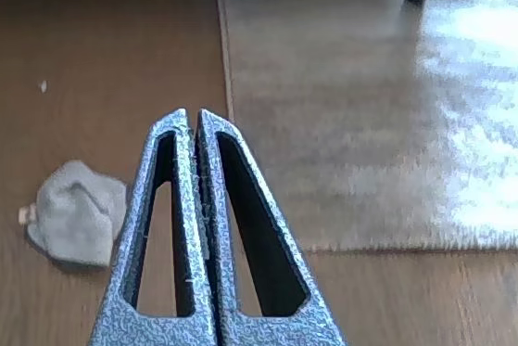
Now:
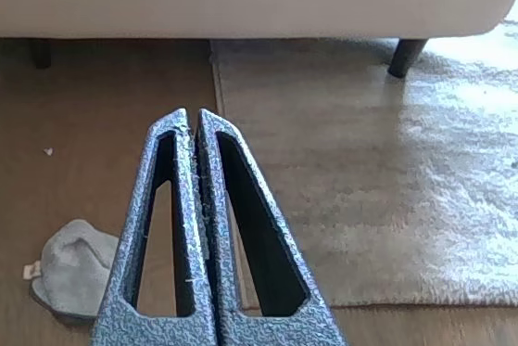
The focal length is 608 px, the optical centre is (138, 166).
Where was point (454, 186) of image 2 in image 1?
[469, 125]
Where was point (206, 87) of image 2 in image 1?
[210, 17]
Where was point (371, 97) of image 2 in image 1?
[386, 27]
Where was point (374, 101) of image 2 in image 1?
[389, 31]
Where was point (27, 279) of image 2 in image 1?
[22, 224]
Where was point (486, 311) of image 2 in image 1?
[495, 256]
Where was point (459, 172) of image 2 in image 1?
[475, 109]
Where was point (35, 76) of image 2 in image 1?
[27, 3]
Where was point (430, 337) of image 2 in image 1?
[436, 282]
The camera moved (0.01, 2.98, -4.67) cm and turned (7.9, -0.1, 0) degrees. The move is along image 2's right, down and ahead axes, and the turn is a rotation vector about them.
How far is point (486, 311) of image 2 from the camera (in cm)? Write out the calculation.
Match in image 1: (495, 256)
Lens distortion: small
With the camera's turn undone = (495, 256) rotated by (-7.9, 0.1, 0) degrees = (507, 344)
Shift in y = 344 - 311 = 33 px
Pixels from centre = 344 - 166 = 178 px
Depth = (focal length · move down - pixels from centre · move ahead) / shift = (608 · 2.98 - 178 · (-4.67)) / 33 = (1811.84 - (-831.26)) / 33 = 2643.1 / 33 = 80.1 cm
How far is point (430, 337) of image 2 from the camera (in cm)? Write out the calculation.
Match in image 1: (436, 282)
Lens distortion: small
With the camera's turn undone = (436, 282) rotated by (-7.9, 0.1, 0) degrees = (448, 372)
Shift in y = 372 - 337 = 35 px
Pixels from centre = 372 - 166 = 206 px
Depth = (focal length · move down - pixels from centre · move ahead) / shift = (608 · 2.98 - 206 · (-4.67)) / 35 = (1811.84 - (-962.02)) / 35 = 2773.86 / 35 = 79.3 cm
